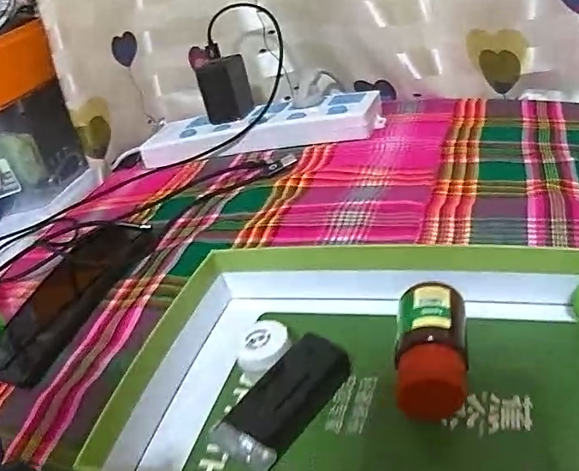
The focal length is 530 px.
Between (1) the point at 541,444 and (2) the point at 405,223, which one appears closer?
(1) the point at 541,444

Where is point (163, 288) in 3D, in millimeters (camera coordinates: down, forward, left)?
(32, 342, 84)

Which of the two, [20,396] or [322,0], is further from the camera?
[322,0]

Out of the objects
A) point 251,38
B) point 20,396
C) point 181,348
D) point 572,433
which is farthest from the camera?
point 251,38

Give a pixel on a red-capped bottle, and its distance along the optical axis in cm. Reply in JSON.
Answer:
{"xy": [430, 349], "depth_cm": 19.4}

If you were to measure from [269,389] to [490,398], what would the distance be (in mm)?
93

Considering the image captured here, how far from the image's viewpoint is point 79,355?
0.31 metres

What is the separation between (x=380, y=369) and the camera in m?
0.23

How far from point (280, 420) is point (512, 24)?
448mm

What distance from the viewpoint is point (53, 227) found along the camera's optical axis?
51.3 cm

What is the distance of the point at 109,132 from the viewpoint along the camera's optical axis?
607 millimetres

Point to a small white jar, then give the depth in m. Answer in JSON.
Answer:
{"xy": [261, 349], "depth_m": 0.237}

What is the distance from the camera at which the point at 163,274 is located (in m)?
0.36

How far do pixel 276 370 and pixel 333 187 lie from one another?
0.22 meters

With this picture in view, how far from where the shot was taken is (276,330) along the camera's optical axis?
246mm

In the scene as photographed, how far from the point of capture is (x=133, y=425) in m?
0.22

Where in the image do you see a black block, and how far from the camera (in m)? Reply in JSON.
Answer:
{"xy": [289, 396], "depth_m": 0.207}

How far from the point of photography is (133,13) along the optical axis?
599mm

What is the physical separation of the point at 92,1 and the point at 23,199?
0.24 m

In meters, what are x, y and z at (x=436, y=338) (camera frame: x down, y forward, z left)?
(0.040, 0.197, -0.057)
